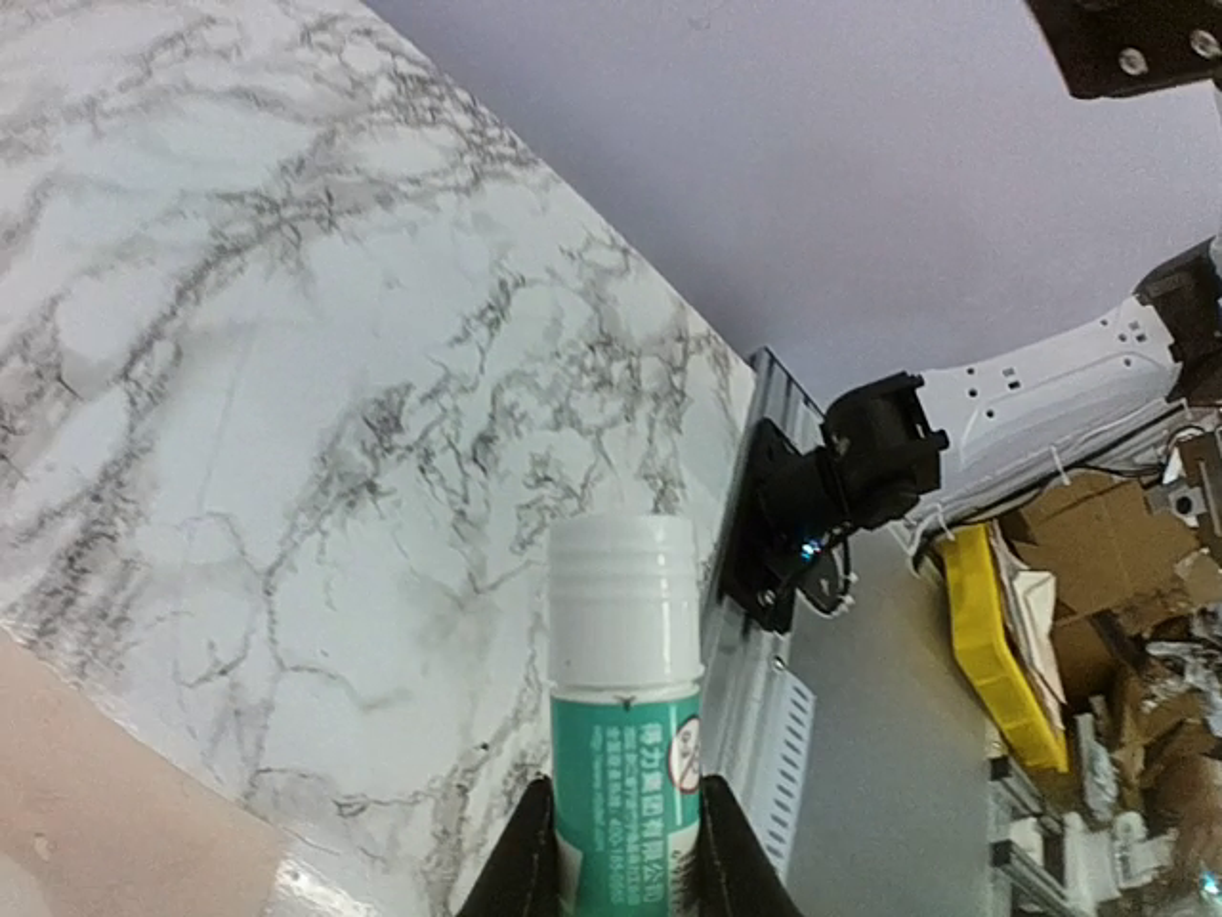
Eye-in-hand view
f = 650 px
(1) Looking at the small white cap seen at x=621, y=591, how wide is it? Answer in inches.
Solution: Around 0.7 in, I'd say.
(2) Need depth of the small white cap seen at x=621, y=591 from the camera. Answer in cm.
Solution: Estimated at 7.5 cm.
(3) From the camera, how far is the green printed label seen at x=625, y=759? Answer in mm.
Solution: 70 mm from the camera.
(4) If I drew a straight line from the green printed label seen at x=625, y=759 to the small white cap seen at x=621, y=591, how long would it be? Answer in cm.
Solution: My estimate is 2.0 cm.
